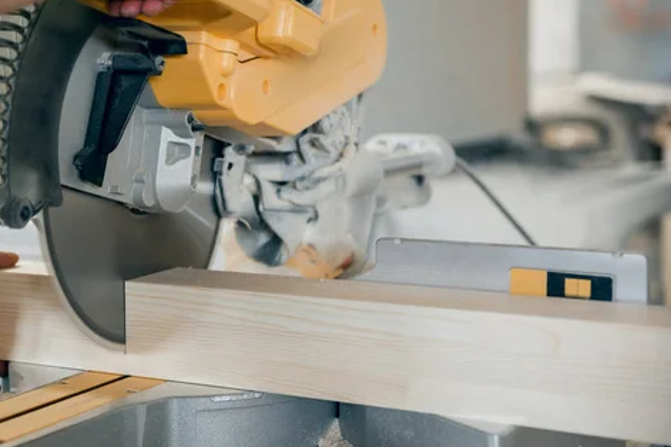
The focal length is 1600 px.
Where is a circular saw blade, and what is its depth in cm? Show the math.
Position in the image: (97, 219)
Opposite edges: (63, 0), (123, 342)
Size in the image = √((123 − 63)² + (342 − 0)²) = 347 px
Actual size ≈ 30.5 cm
Distance = focal length × actual size ÷ size in the image = 1600 × 30.5 ÷ 347 = 140.6 cm
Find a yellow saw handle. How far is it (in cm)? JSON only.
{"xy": [259, 44], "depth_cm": 134.1}
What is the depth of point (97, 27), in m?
1.315
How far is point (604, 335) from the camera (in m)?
1.260
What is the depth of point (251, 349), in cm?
138.4
